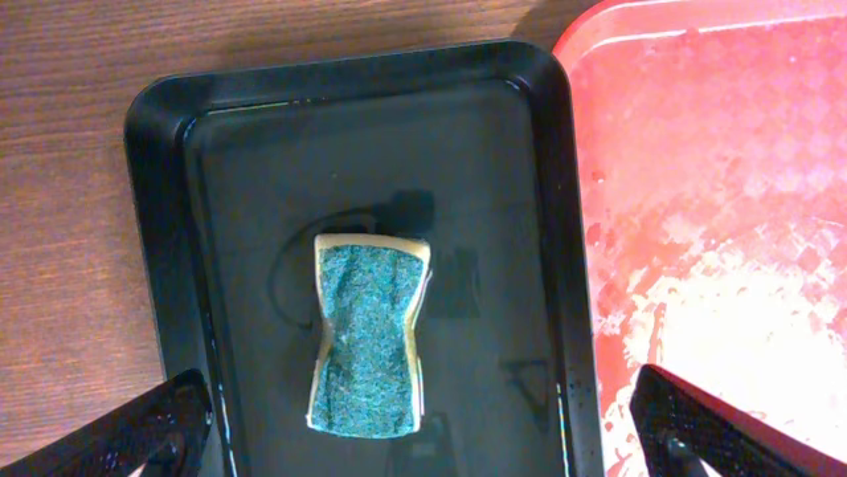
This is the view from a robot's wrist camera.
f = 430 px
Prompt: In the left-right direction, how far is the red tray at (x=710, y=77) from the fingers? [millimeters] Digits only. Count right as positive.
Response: +153

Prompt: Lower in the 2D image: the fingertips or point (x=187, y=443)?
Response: point (x=187, y=443)

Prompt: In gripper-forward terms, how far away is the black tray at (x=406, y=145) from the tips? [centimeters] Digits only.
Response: 14.8

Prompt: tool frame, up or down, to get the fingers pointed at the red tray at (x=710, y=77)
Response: up

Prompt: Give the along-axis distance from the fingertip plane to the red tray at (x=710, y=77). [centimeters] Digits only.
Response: 17.2

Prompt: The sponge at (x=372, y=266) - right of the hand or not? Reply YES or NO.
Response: NO

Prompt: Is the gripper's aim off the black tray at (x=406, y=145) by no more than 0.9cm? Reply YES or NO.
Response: NO

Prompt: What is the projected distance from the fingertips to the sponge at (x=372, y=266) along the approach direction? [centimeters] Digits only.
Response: 9.9

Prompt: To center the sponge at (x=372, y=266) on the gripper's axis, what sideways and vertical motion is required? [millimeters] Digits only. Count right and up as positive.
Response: [-23, -25]

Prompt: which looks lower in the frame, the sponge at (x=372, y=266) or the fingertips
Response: the fingertips

